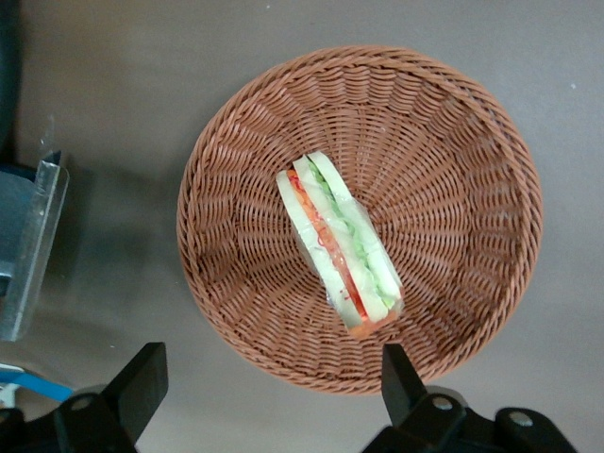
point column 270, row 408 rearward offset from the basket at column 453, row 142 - 4 inches
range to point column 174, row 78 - 13 inches
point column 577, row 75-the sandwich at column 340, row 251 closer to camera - the sandwich at column 340, row 251
